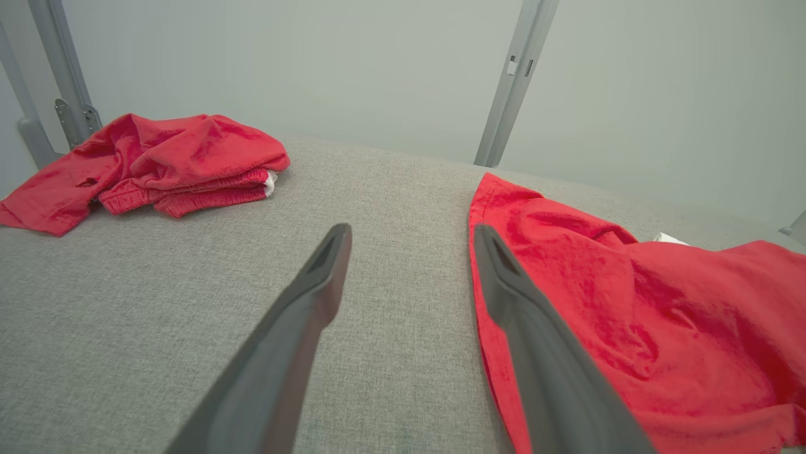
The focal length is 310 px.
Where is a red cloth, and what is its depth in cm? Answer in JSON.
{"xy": [186, 164], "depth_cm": 22.7}
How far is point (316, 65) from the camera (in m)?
0.604
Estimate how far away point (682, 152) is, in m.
0.695
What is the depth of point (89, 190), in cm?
23.4
